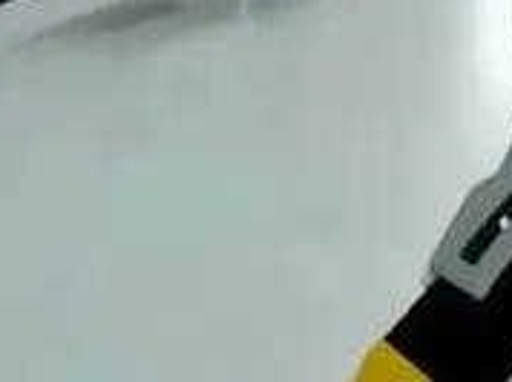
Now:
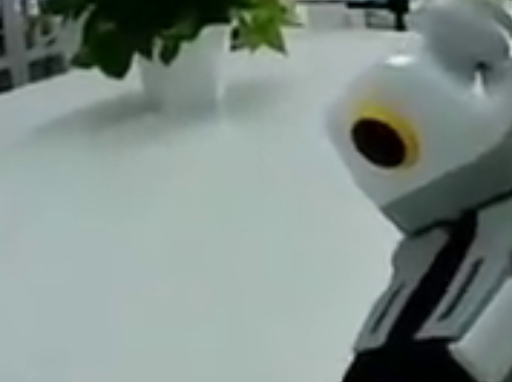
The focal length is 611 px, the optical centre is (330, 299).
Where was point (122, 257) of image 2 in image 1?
[132, 188]
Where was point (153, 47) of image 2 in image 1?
out of view
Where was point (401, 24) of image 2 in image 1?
out of view
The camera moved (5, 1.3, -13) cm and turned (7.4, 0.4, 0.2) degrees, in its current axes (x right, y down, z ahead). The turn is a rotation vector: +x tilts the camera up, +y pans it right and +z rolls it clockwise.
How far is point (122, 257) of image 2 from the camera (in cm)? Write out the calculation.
In image 1: (132, 188)
Lens distortion: too large to triangulate
Estimated depth ≈ 44.8 cm
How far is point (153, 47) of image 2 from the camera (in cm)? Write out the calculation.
In image 1: out of view, so can't triangulate
Estimated depth ≈ 79.6 cm
